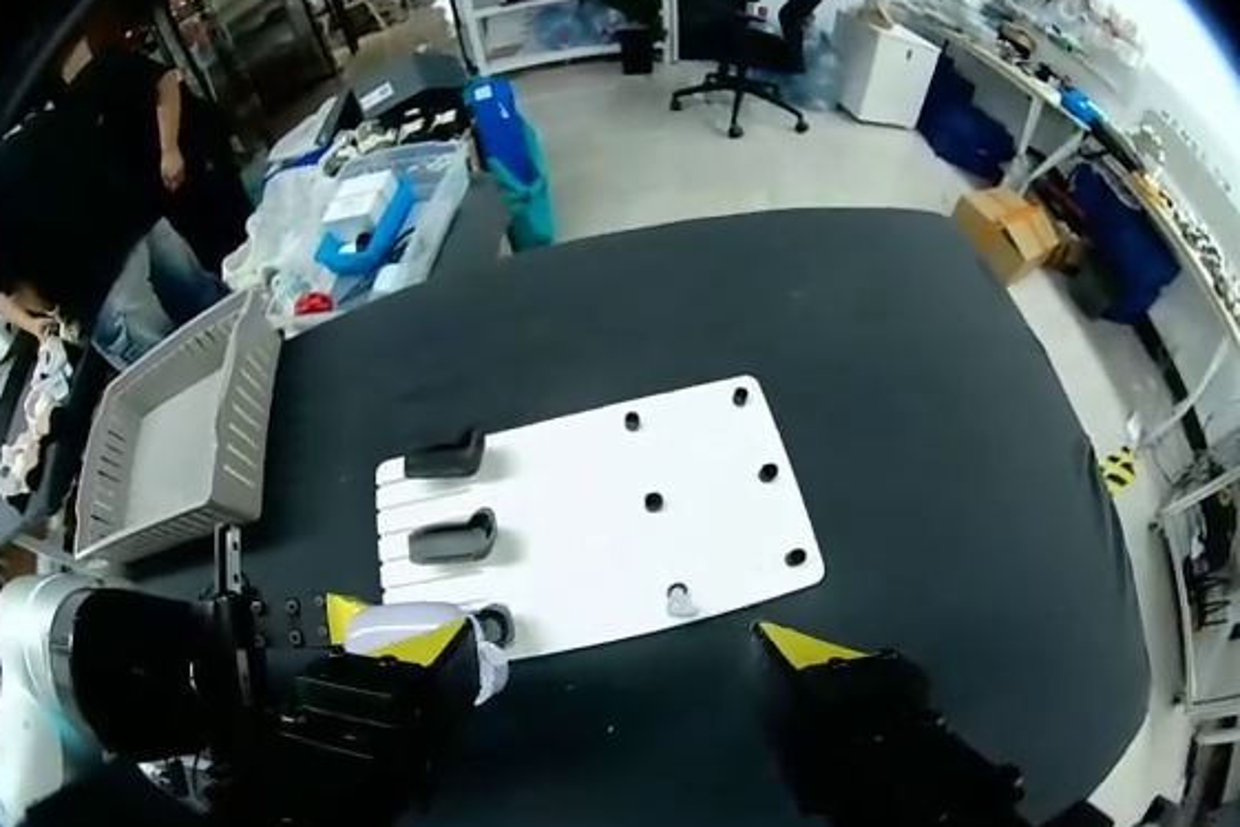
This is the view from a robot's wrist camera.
What's the white perforated board's width (cm)? Round it. Write numbers in words.
Answer:
sixteen centimetres
What depth would a depth sensor at the camera report for the white perforated board (cm)? Round it. Write numbers in words.
Answer:
twenty-nine centimetres
